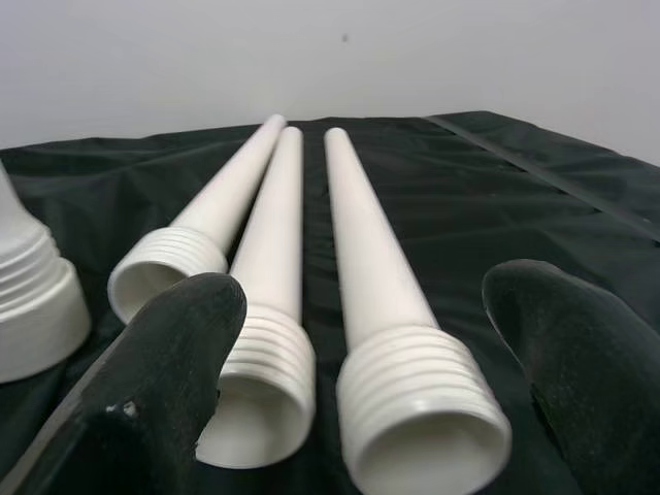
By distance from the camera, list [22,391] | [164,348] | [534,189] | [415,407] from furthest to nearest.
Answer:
[534,189], [22,391], [415,407], [164,348]

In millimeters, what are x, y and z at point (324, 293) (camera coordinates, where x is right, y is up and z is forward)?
(-2, -24, 189)

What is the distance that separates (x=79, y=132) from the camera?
0.45m

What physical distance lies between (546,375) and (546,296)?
0.56 inches

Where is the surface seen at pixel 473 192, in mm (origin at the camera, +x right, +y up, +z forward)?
(104, 35, 299)

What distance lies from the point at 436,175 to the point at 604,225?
12.4cm

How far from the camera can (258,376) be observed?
0.11 meters

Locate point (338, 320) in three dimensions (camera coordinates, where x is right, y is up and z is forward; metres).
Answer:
(0.004, -0.033, 0.173)

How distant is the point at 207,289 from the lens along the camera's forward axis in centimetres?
8.3

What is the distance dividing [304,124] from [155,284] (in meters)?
0.35

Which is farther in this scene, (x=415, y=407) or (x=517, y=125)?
(x=517, y=125)

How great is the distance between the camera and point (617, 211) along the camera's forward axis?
0.886ft

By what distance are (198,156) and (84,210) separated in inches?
5.26

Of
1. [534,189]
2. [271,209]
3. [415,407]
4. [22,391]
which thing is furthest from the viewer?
[534,189]

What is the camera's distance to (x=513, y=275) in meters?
0.09

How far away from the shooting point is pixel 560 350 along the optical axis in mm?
70

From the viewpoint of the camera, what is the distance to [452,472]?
0.10 meters

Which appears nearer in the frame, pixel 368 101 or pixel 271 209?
pixel 271 209

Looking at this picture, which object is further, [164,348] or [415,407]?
[415,407]

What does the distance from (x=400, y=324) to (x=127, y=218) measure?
0.657 ft

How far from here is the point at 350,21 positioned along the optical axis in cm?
45.5

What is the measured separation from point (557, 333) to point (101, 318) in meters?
0.17

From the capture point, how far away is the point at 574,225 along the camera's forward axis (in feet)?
0.82
